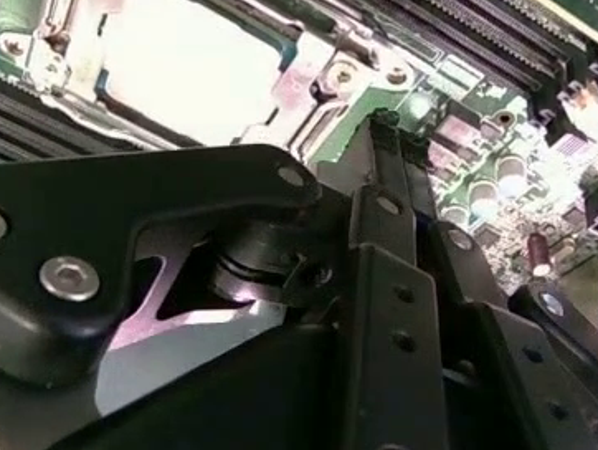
* **the cpu at (190, 55)–the surface at (200, 401) distance:** 12 centimeters.
* **shallower of the cpu at (190, 55) and the surface at (346, 179):** The surface at (346, 179).
* **the surface at (296, 396) to the surface at (405, 303) dist:** 2 centimeters.
* **lens-to-surface at (337, 48) distance:** 16 centimeters.
* **foreground pick, the surface at (220, 60) vs the surface at (200, 401):** The surface at (200, 401).
* **the surface at (408, 298) z-depth:** 9 centimeters.
* **the surface at (296, 396) depth value:** 8 centimeters.
* **depth at the surface at (405, 303):** 9 centimeters.
